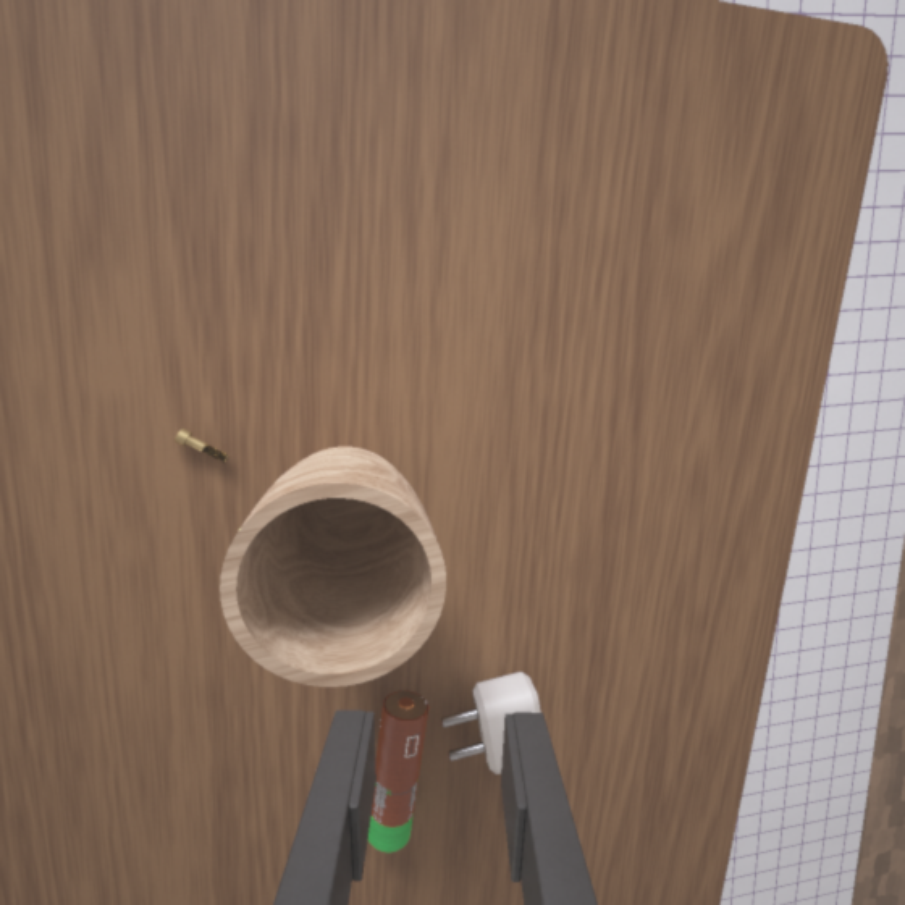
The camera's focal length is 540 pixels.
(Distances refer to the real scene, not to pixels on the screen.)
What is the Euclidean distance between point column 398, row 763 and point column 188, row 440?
166 mm
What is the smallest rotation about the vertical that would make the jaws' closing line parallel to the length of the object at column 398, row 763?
83°
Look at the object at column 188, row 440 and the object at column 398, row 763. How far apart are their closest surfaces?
128 mm
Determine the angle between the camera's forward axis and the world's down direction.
16°
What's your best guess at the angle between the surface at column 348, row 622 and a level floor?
87°
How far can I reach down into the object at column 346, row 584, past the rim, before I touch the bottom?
88 mm
